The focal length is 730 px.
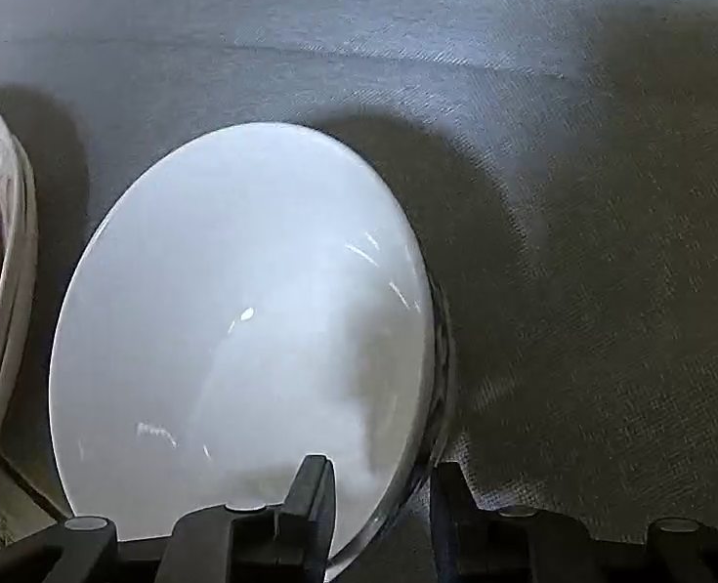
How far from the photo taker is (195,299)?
7.15 inches

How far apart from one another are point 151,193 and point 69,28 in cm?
21.4

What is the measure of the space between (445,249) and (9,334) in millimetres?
177

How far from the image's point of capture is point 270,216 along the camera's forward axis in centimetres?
17.8

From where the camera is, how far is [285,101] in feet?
0.83

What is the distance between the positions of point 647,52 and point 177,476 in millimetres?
171

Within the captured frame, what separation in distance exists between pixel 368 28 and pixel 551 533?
7.68 inches

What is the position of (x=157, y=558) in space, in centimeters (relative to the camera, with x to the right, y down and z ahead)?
(-2.6, 3.4, 8.6)

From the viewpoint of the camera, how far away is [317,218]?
172mm

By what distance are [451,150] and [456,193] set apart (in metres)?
0.01

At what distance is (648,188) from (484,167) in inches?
1.92

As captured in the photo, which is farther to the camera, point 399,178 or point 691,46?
point 399,178

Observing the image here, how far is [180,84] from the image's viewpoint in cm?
28.5

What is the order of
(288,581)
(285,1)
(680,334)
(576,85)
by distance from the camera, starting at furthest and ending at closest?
(285,1) > (576,85) > (680,334) > (288,581)

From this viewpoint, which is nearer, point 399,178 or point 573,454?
point 573,454

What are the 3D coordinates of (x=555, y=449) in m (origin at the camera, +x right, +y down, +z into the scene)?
(0.050, 0.040, 0.179)

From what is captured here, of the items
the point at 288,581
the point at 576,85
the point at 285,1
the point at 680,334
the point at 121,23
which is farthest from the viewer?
the point at 121,23

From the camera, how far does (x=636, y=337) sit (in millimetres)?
174

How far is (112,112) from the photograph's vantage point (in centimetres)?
30.5

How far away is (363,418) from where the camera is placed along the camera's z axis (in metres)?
0.16

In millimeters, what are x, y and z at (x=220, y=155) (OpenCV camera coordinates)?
(-34, -33, 174)

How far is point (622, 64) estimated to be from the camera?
190mm

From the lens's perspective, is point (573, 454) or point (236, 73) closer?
point (573, 454)
